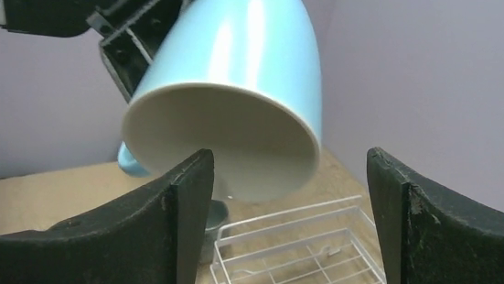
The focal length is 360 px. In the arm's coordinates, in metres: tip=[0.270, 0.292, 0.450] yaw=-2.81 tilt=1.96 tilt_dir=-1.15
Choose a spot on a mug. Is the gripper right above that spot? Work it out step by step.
Mug: at (241, 75)
Where the gripper would land: (289, 154)
Offset right in the image ≈ -0.024 m
Offset up in the image ≈ -0.005 m (as if seen from straight overhead; perspective puts the point's pixel above the landing spot)
Image right, in the arm's axes = (cos(yaw), sin(yaw)) = (cos(-2.81), sin(-2.81)) = (-0.946, -0.326)
Image up, in the arm's axes = (-sin(yaw), cos(yaw)) = (0.326, -0.946)
Move = offset right · image right + offset up · image up = -0.024 · (-0.946, -0.326) + (-0.005) · (0.326, -0.946) = (0.021, 0.013) m
Goal = tip + move = (0.270, 0.292) + (0.021, 0.013) = (0.291, 0.305) m
Length of the move = √(0.021² + 0.013²) = 0.025 m
Lined up (within 0.02 m)? 0.025 ≥ 0.02, so no
